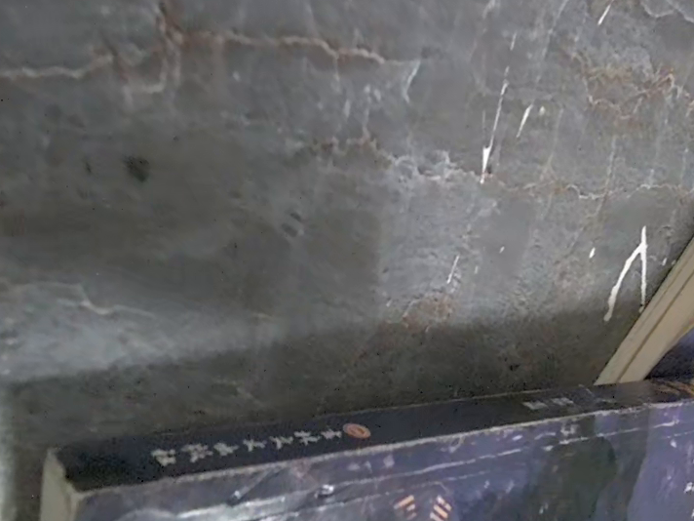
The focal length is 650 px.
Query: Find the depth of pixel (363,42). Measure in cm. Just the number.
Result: 10.3
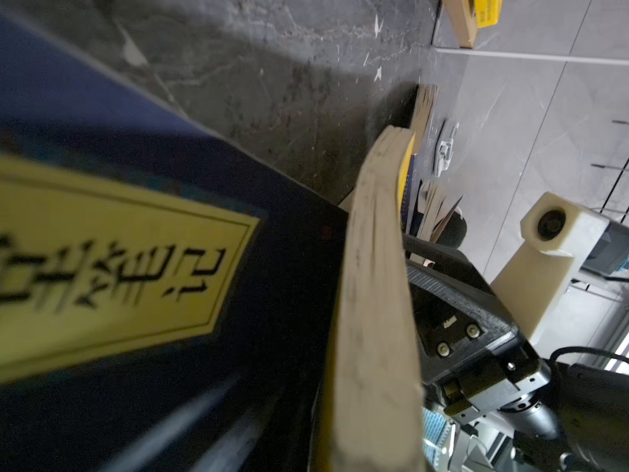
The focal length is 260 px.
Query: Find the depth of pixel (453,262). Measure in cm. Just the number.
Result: 19.2
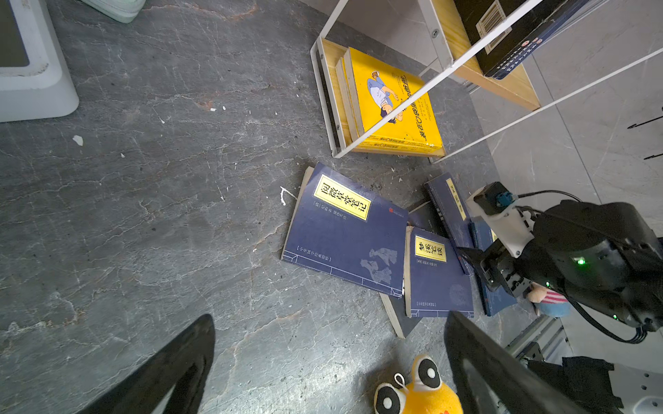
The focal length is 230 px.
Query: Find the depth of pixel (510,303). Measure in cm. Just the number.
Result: 52.5
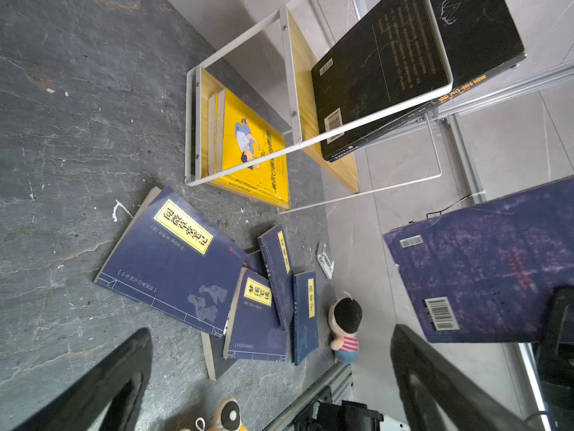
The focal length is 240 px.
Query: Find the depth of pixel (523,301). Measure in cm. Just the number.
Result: 27.6
